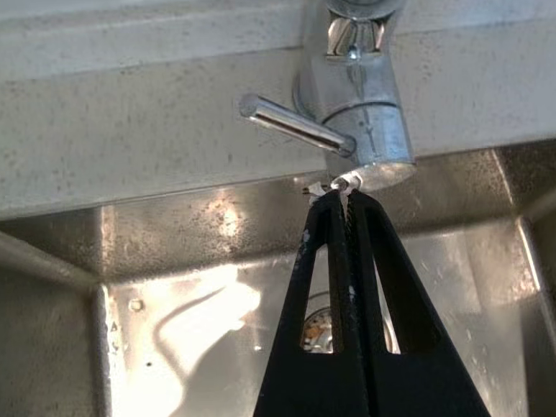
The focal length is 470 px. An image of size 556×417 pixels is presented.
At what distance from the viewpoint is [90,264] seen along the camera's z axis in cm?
45.0

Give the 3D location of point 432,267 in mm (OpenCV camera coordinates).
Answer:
(180, 69, 532)

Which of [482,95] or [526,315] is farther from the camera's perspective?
[526,315]

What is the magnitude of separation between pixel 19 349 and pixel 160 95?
8.70 inches

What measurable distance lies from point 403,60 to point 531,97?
10.5 centimetres

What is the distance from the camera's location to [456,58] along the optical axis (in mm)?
363

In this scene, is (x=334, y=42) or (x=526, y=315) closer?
(x=334, y=42)

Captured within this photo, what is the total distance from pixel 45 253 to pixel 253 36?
24.6 centimetres

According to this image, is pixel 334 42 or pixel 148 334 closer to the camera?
pixel 334 42

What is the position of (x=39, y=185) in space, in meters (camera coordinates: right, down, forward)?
(-0.162, -0.015, 0.327)

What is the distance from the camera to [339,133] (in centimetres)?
25.6

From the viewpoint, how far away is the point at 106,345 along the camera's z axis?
1.679 ft

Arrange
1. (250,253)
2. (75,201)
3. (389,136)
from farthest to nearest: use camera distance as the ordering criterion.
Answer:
(250,253) → (75,201) → (389,136)

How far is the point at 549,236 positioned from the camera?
491 millimetres

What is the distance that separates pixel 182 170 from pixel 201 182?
16 mm

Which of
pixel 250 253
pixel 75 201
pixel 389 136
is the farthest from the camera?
pixel 250 253

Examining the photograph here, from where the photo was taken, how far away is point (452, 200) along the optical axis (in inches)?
17.77

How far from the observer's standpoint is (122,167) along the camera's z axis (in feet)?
1.096

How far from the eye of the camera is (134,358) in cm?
51.1

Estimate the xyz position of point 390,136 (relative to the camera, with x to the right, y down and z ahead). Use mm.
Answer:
(61, -39, 253)

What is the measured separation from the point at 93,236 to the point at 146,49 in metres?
0.152

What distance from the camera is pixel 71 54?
33.3 centimetres

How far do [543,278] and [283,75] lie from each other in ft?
1.254
